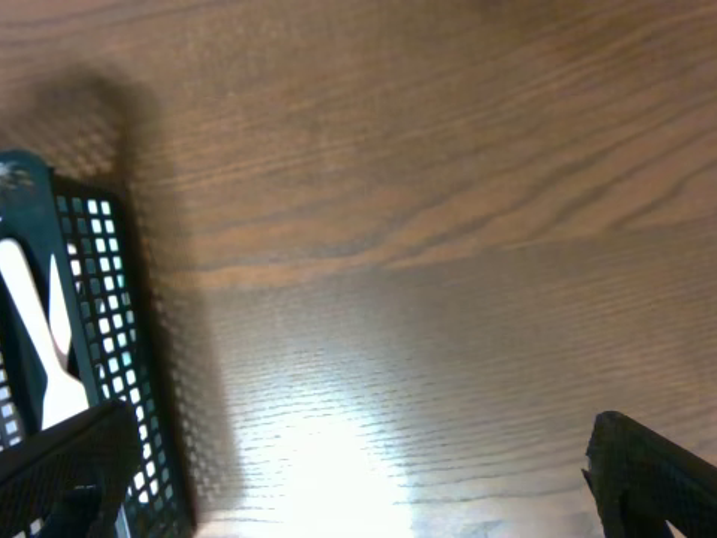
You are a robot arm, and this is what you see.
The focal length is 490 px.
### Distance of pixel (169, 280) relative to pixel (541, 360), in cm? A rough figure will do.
26 centimetres

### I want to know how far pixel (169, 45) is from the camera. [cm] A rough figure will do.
33 centimetres

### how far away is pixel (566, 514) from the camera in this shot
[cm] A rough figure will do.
32 centimetres

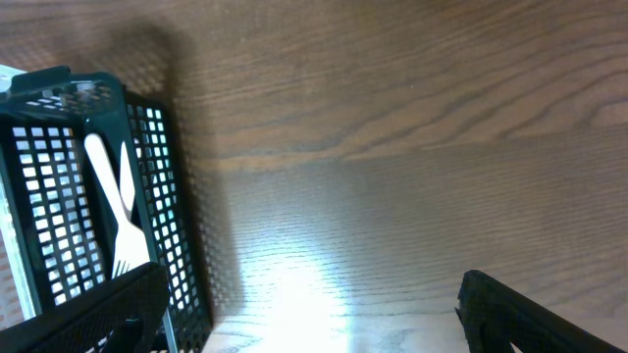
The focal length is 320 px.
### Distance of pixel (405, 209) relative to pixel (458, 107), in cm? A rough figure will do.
11 centimetres

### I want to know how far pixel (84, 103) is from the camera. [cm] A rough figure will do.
30 centimetres

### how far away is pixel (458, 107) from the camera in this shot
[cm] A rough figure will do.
29 centimetres

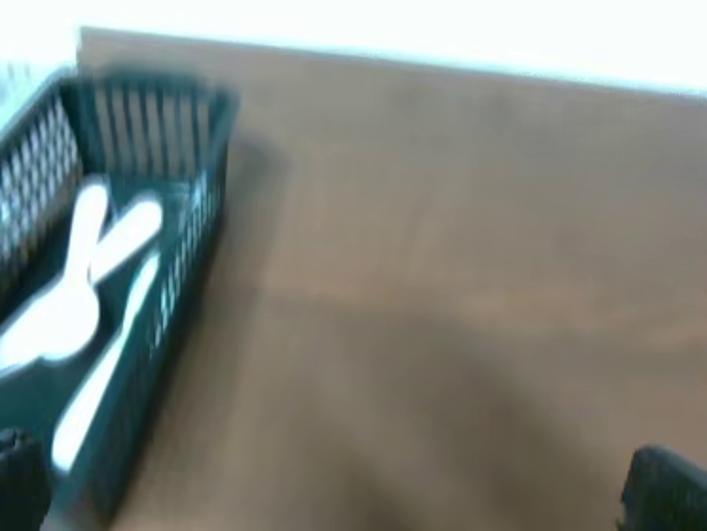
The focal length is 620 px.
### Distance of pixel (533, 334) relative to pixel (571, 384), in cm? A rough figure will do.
4 centimetres

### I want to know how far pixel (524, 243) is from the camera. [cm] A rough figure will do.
46 centimetres

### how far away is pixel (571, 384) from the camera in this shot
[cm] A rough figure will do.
37 centimetres

